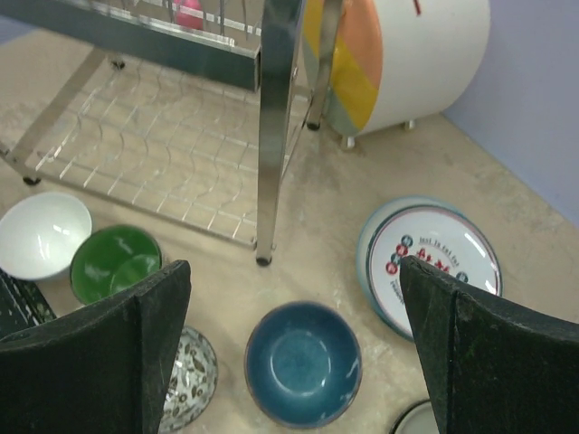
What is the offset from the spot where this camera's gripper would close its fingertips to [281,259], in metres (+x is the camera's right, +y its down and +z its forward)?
(-0.019, 0.041, 0.381)

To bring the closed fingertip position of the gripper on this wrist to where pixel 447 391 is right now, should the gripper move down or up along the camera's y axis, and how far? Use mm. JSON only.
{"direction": "down", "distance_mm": 34}

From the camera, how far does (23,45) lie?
65.5 cm

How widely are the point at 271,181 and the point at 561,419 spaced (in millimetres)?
268

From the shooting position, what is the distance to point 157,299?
114mm

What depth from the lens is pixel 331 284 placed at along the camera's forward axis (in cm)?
52.1

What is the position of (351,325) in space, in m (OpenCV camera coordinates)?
(0.079, 0.146, 0.500)

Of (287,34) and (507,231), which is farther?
(507,231)

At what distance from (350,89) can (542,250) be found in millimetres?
406

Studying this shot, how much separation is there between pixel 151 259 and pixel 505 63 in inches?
23.70

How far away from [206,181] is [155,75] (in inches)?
9.83

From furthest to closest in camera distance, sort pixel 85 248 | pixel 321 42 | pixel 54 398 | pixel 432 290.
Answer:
pixel 321 42
pixel 85 248
pixel 432 290
pixel 54 398

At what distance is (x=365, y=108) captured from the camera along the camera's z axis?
1.580ft

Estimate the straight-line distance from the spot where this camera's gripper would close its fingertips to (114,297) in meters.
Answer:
0.07

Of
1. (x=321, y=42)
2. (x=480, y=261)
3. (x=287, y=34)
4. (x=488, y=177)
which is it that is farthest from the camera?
(x=488, y=177)

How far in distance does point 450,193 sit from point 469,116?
16.0 cm

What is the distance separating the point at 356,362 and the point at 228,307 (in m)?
0.19

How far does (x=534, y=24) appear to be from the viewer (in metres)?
0.49

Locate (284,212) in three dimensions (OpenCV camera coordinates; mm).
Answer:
(-17, -15, 562)

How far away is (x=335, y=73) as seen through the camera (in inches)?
20.17

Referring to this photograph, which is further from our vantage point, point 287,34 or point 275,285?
point 275,285

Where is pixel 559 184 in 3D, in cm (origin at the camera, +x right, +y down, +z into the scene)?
(44.0, -6.1, 58.4)

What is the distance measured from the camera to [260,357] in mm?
442

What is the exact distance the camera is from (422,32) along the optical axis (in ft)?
1.39

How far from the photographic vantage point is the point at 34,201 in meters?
0.47

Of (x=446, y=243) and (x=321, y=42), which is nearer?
(x=321, y=42)

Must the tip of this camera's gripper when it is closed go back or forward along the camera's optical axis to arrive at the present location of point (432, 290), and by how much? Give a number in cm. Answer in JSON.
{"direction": "back", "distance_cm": 3.7}
